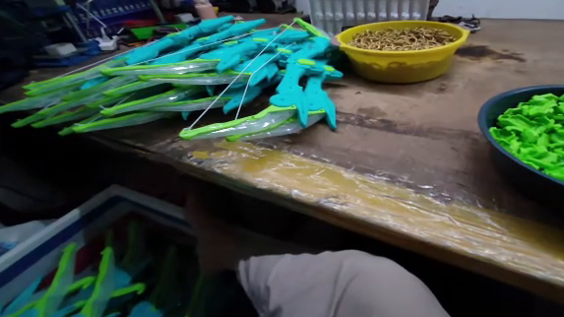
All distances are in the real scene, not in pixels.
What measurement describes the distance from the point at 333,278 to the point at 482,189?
0.241 meters

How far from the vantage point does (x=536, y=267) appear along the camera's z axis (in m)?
0.319

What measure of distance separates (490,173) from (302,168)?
28.0cm

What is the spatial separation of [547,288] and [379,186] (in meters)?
0.217

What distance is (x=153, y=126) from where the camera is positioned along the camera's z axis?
0.702 meters

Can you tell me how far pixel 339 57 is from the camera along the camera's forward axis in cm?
71.2

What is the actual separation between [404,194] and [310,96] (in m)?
0.310

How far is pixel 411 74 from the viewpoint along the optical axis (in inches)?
24.25

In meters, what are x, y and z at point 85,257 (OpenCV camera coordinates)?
(-0.508, 0.328, 1.037)

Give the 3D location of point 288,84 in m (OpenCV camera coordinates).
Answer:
(0.013, -0.193, 0.584)

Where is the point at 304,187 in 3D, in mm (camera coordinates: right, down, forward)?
(36, 53, 470)

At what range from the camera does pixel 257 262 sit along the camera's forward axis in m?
0.559

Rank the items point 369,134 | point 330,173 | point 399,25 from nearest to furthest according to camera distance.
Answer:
point 330,173 → point 369,134 → point 399,25

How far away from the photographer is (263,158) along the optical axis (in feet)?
1.779

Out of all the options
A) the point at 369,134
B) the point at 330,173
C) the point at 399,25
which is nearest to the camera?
the point at 330,173

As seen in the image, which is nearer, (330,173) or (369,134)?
(330,173)

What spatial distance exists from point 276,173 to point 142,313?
2.167ft

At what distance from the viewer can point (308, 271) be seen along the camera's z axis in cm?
45.0

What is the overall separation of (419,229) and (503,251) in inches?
3.54

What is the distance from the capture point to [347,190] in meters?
0.449

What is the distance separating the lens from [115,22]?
1468 millimetres
